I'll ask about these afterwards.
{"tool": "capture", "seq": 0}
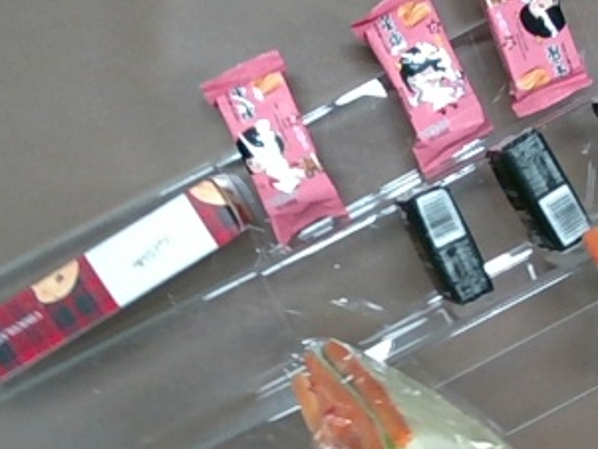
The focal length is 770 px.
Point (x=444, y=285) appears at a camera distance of four hundred fifty-eight millimetres.
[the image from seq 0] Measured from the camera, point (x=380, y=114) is five hundred ninety-one millimetres away.
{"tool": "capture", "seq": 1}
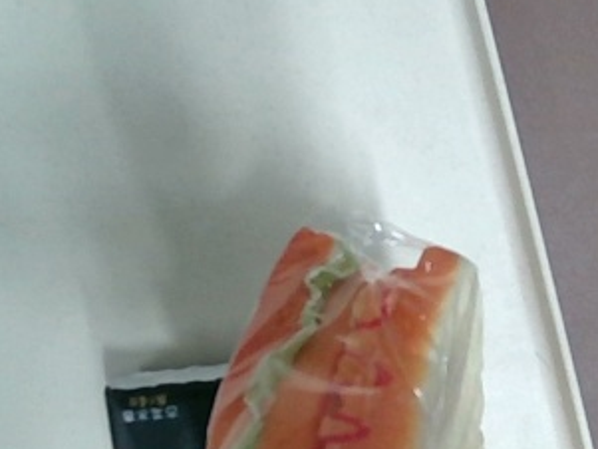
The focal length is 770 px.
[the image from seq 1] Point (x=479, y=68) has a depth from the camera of two hundred seventy-one millimetres.
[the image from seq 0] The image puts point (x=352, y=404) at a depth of three hundred eighty-two millimetres.
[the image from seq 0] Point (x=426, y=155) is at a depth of five hundred thirty-five millimetres.
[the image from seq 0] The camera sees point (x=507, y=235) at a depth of five hundred seventy-six millimetres.
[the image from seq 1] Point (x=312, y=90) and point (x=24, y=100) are one hundred millimetres apart.
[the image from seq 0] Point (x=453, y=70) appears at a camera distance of five hundred twenty-four millimetres.
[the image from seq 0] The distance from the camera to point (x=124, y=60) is six hundred millimetres.
